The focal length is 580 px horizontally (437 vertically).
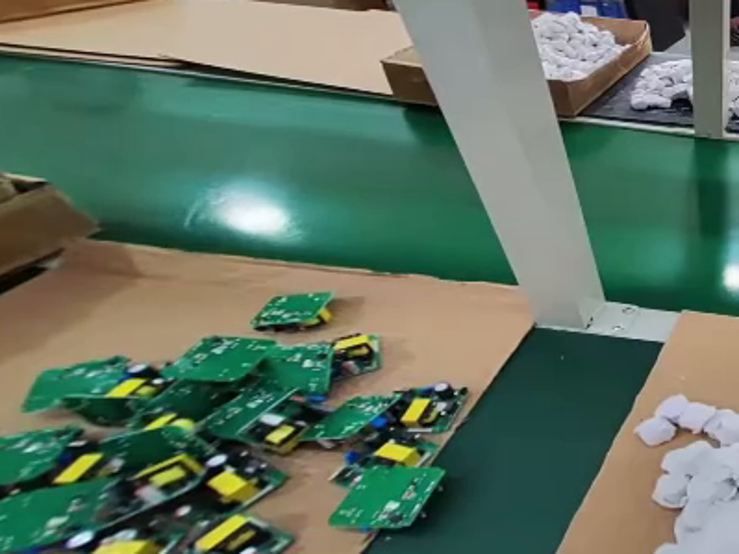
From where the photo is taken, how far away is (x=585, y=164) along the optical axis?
35.92 inches

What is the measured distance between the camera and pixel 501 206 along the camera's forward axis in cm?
39.7

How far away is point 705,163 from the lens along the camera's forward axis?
30.23 inches

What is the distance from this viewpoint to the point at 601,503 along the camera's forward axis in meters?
0.37

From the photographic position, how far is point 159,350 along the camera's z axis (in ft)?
2.35

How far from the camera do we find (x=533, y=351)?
507 millimetres

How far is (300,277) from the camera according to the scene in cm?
66.7

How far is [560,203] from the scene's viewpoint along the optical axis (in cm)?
40.2

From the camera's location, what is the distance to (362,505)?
0.43 metres
